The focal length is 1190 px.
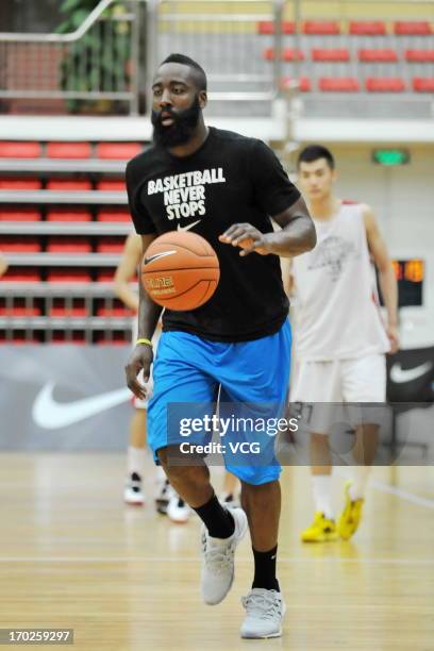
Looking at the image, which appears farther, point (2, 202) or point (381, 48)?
point (381, 48)

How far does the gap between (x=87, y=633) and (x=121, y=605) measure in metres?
0.60

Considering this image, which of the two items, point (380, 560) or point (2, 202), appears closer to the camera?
point (380, 560)

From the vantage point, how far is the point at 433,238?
19.1 meters

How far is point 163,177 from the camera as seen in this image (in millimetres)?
3814

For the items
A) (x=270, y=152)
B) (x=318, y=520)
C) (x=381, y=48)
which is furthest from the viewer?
(x=381, y=48)

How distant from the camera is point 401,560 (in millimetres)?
5516

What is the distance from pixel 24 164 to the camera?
631 inches

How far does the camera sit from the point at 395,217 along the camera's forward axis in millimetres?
19062

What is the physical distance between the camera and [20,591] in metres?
4.49

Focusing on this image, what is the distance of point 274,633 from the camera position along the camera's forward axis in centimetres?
369

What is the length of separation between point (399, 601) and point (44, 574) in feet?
4.98

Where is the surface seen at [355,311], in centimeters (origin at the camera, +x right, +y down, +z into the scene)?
(72, -7, 616)

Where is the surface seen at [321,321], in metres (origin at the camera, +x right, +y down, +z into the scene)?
(0.55, -0.02, 6.20)

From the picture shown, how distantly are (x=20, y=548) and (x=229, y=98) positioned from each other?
1057 cm

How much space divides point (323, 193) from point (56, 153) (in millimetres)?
10666

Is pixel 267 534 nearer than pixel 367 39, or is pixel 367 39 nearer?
pixel 267 534

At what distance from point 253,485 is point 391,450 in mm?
7640

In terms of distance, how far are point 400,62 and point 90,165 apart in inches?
239

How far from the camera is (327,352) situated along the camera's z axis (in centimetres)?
621

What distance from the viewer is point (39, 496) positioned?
8250 mm

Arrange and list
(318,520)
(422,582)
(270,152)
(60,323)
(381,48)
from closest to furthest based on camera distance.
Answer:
(270,152) < (422,582) < (318,520) < (60,323) < (381,48)

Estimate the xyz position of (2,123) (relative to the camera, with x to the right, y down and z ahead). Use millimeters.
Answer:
(-2843, -2674, 15742)
